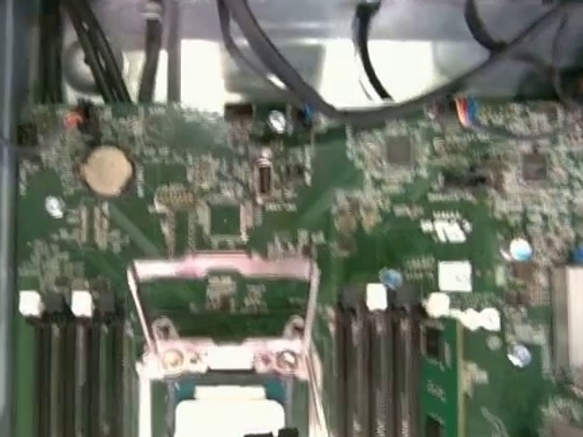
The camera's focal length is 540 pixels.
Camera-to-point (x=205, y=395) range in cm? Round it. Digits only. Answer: 21
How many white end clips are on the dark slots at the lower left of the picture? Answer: Two
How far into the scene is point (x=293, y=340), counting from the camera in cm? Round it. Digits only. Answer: 22
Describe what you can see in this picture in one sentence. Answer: A green circuit board sits in a metal case, with an open metal frame near the bottom centre, dark slots on either side and black cables running across the top.
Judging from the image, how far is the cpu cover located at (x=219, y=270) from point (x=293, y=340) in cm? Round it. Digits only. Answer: 4
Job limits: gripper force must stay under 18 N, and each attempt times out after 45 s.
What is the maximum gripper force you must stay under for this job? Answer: The gripper force must stay under 18 N.
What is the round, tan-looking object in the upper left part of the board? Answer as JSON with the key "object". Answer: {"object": "coin-cell battery"}
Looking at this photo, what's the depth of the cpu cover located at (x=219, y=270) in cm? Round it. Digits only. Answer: 22
